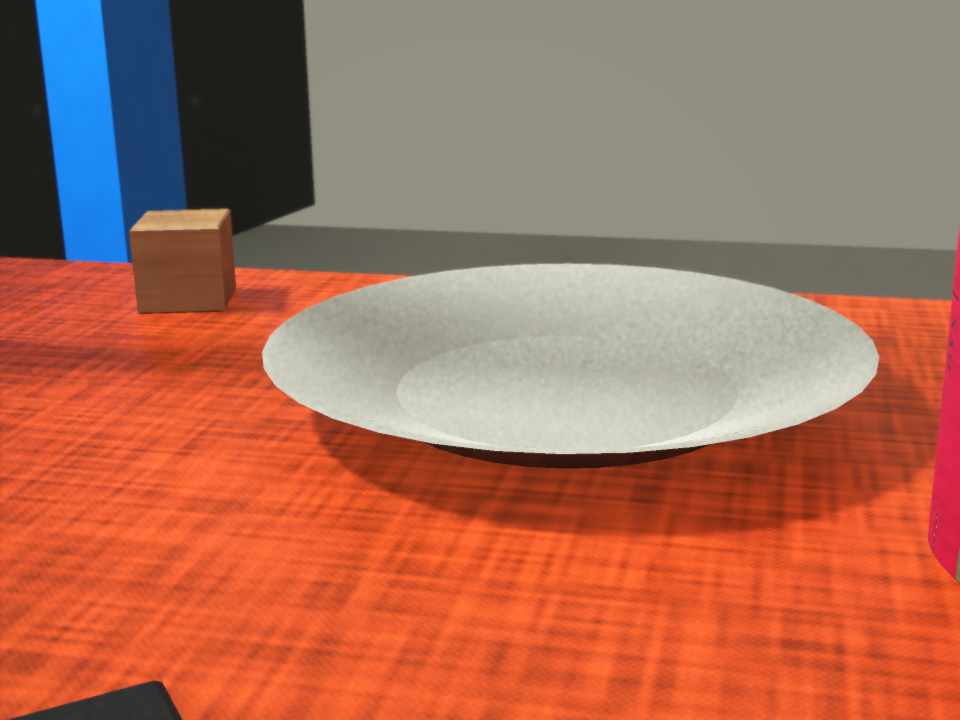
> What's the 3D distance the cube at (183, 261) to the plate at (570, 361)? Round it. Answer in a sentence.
Measured in 3D, the distance from the cube at (183, 261) to the plate at (570, 361) is 7 in.
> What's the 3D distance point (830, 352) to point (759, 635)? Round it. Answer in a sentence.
Measured in 3D, the distance from point (830, 352) to point (759, 635) is 6 in.
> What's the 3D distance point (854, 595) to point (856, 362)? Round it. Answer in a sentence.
Measured in 3D, the distance from point (854, 595) to point (856, 362) is 4 in.
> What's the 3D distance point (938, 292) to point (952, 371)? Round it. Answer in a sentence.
Measured in 3D, the distance from point (938, 292) to point (952, 371) is 153 in.
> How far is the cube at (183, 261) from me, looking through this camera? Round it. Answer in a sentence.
The camera sees the cube at (183, 261) at a depth of 20 in.
